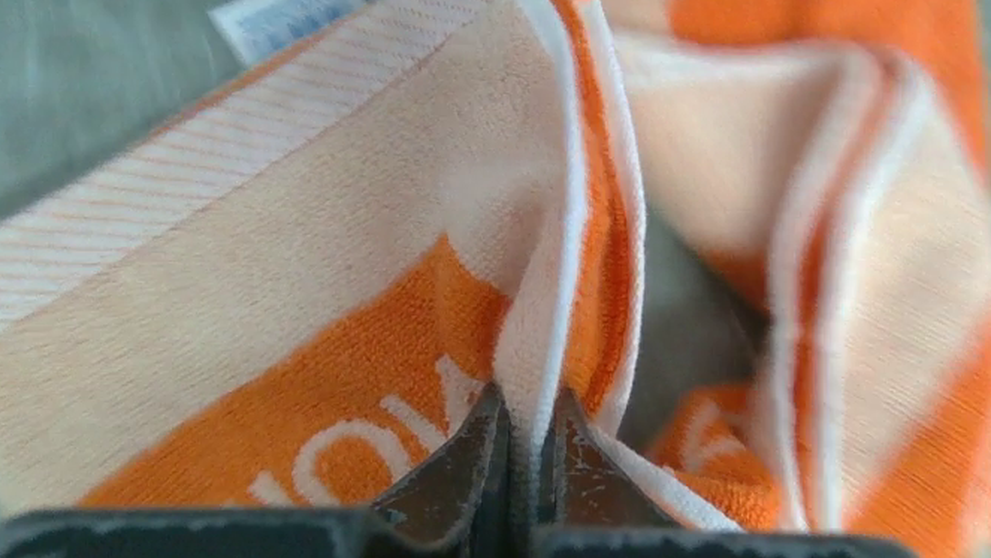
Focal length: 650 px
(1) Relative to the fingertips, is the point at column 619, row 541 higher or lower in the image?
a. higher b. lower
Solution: b
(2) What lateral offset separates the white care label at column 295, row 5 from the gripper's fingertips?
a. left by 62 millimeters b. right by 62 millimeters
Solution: a
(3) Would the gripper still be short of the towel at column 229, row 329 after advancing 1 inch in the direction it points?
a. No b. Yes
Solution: a
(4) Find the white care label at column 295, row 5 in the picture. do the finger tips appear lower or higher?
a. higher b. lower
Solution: b
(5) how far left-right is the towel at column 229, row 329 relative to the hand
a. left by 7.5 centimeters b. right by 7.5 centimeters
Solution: a
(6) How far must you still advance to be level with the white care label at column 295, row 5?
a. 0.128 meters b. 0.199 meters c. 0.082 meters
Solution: c
